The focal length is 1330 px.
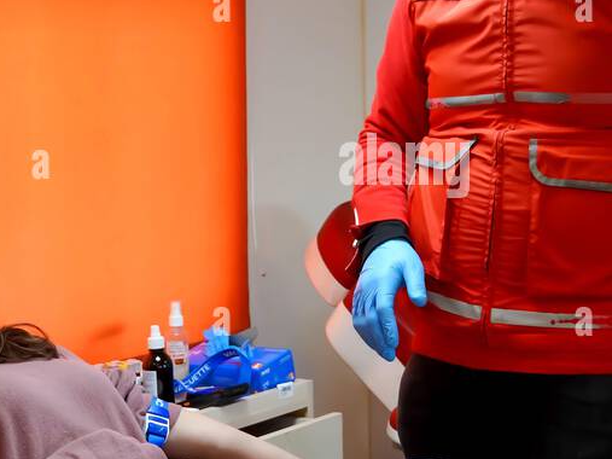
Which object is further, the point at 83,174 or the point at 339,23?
the point at 339,23

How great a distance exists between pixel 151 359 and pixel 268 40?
3.29 ft

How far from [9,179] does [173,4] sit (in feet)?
2.21

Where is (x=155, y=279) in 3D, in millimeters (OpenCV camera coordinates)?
(-387, 129, 3480)

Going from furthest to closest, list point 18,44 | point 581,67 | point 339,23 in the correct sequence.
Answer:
1. point 339,23
2. point 18,44
3. point 581,67

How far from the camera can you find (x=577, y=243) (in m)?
1.65

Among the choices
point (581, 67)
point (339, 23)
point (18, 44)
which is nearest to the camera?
point (581, 67)

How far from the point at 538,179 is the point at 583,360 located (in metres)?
0.23

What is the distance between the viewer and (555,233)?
1.66 metres

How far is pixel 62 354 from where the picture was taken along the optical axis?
101 inches

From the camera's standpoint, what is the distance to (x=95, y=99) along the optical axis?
332cm

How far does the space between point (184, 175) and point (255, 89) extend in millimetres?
350

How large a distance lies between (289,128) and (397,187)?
6.44 ft

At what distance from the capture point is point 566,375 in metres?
1.66

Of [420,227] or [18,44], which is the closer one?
[420,227]

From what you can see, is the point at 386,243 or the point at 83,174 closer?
the point at 386,243

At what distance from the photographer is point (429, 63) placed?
1820 millimetres

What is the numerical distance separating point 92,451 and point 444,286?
2.56 feet

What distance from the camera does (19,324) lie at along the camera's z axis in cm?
286

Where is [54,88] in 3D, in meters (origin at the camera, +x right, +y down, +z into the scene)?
(-0.60, -0.34, 3.23)

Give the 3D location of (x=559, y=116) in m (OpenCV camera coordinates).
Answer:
(0.32, -0.14, 1.67)

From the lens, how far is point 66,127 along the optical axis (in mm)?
3259

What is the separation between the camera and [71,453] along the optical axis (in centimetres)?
224
